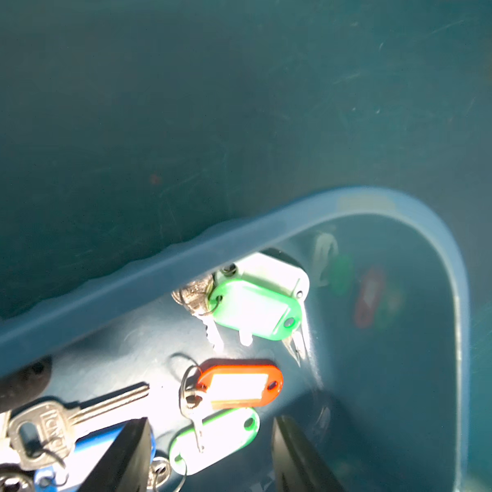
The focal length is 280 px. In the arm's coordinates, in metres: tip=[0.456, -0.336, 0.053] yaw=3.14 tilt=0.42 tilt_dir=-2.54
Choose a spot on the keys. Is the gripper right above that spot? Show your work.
Keys: pixel (237, 386)
Where the gripper would land: (186, 358)
Error right in the image ~ 0.025 m
Error up in the image ~ -0.019 m
Image right, in the arm's axes = (cos(yaw), sin(yaw)) = (cos(3.14), sin(3.14)) = (-1.000, 0.002)
Image up, in the arm's axes = (-sin(yaw), cos(yaw)) = (-0.002, -1.000)
Move = error right * image right + error up * image up = 0.025 * (-1.000, 0.002) + (-0.019) * (-0.002, -1.000) = (-0.025, 0.019) m
Goal = tip + move = (0.456, -0.336) + (-0.025, 0.019) = (0.431, -0.317) m
Distance to move = sqrt((-0.025)**2 + 0.019**2) = 0.031 m
Lined up (within 0.02 m)? 0.031 >= 0.02, so no
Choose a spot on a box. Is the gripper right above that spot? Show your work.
Box: pixel (456, 298)
Where the gripper would land: (186, 358)
Error right in the image ~ 0.062 m
Error up in the image ~ 0.043 m
Image right, in the arm's axes = (cos(yaw), sin(yaw)) = (cos(3.14), sin(3.14)) = (-1.000, 0.002)
Image up, in the arm's axes = (-sin(yaw), cos(yaw)) = (-0.002, -1.000)
Move = error right * image right + error up * image up = 0.062 * (-1.000, 0.002) + 0.043 * (-0.002, -1.000) = (-0.062, -0.043) m
Goal = tip + move = (0.456, -0.336) + (-0.062, -0.043) = (0.394, -0.379) m
Distance to move = sqrt((-0.062)**2 + (-0.043)**2) = 0.075 m
Lined up (within 0.02 m)? 0.075 >= 0.02, so no
